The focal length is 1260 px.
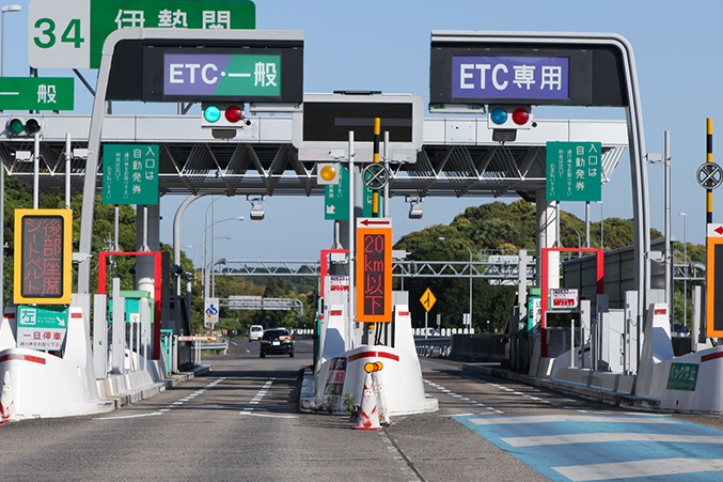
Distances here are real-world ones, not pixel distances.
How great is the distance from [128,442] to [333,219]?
63.9ft

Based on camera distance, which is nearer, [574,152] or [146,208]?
[574,152]

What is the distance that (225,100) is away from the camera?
2312cm

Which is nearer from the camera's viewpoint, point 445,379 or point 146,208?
point 445,379

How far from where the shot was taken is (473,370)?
48.4 meters

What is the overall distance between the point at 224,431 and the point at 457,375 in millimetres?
25586

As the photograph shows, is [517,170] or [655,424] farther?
[517,170]

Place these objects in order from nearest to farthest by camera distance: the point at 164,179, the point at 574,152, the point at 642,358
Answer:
1. the point at 642,358
2. the point at 574,152
3. the point at 164,179

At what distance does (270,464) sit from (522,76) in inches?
452

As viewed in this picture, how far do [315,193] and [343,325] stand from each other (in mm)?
23607

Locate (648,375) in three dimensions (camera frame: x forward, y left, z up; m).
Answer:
(22.99, -5.22, -2.44)

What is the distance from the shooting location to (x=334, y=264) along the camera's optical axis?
36.1 metres

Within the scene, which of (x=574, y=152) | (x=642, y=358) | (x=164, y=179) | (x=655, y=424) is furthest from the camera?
(x=164, y=179)

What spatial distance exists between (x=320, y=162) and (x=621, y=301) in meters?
11.7

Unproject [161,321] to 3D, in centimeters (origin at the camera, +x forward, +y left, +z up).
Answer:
(4109, 650, -260)

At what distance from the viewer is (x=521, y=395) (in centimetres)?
2826

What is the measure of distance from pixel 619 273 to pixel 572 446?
941 inches

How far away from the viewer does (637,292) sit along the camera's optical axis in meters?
25.1

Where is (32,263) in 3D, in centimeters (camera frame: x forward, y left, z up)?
(2169, 566, -39)

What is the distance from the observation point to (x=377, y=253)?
20.5 m

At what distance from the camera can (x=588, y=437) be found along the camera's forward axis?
15.7m

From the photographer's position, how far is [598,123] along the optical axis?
43314 mm

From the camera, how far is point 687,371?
69.8ft
